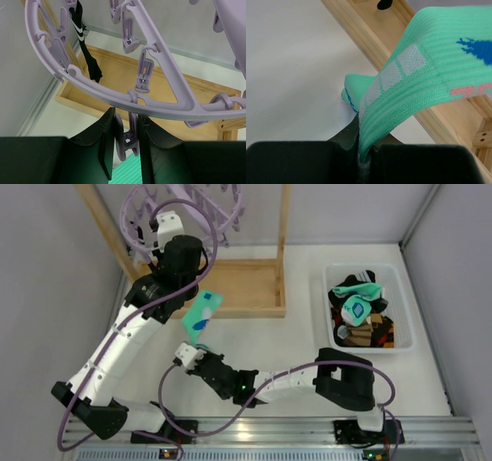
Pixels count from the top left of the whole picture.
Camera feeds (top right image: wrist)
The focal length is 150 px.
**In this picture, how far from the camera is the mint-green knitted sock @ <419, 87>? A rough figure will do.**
around 68 millimeters

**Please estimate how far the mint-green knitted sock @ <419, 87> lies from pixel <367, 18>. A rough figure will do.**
around 412 millimeters

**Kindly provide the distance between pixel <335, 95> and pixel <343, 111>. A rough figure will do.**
around 35 millimeters

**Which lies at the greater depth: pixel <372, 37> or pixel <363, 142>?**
pixel <372, 37>

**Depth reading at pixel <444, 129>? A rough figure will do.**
around 314 millimeters

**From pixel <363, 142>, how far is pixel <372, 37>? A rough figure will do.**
around 289 millimeters

